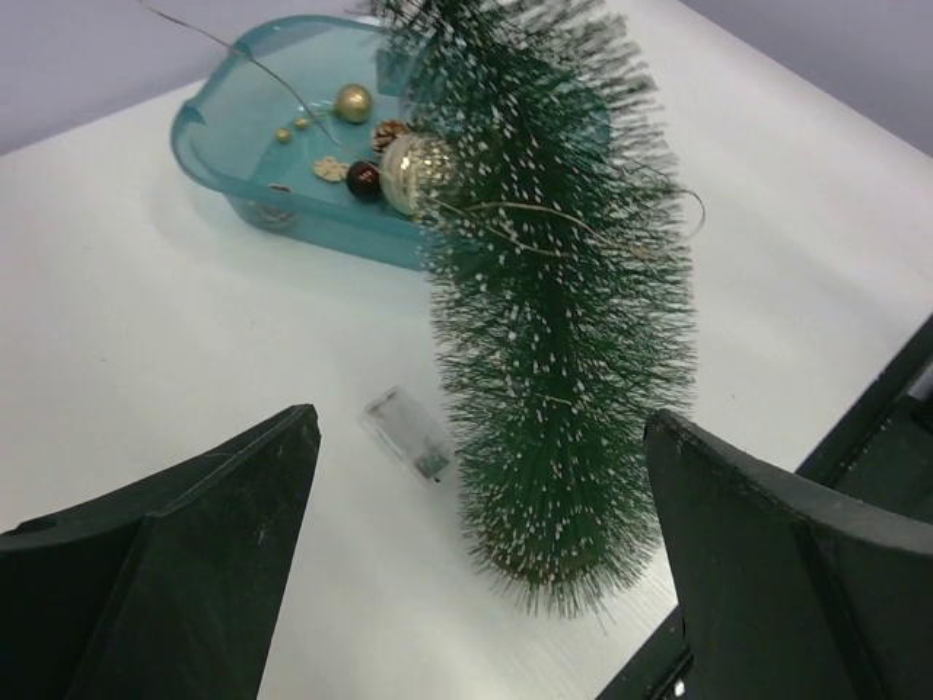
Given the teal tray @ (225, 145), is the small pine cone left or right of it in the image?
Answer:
right
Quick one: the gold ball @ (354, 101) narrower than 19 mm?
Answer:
no
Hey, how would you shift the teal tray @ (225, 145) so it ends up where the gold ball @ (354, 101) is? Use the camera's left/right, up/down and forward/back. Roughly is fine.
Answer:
right by 107 mm, then up by 69 mm, then forward by 66 mm
